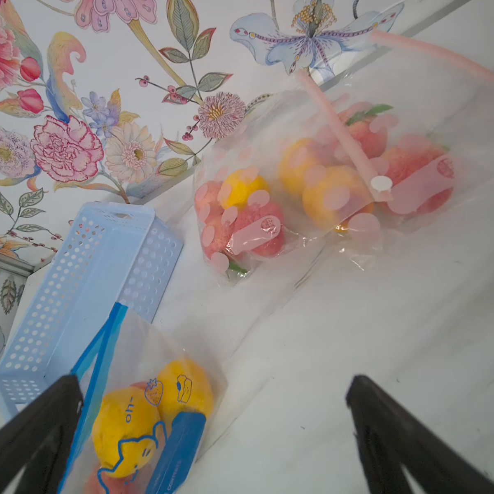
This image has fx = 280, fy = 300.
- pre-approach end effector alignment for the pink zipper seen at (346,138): right 137 millimeters / up 46 millimeters
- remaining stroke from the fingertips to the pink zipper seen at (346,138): 234 millimeters
